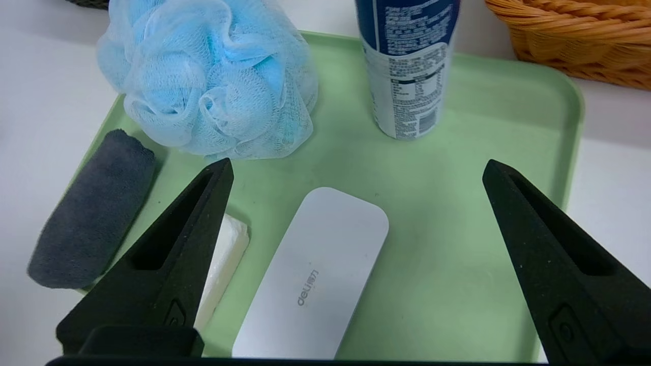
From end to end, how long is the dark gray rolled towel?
Around 119 millimetres
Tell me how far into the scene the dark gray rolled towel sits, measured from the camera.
Around 237 millimetres
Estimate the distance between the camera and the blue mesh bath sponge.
Around 190 millimetres
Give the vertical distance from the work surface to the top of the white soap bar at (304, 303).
Around 29 millimetres
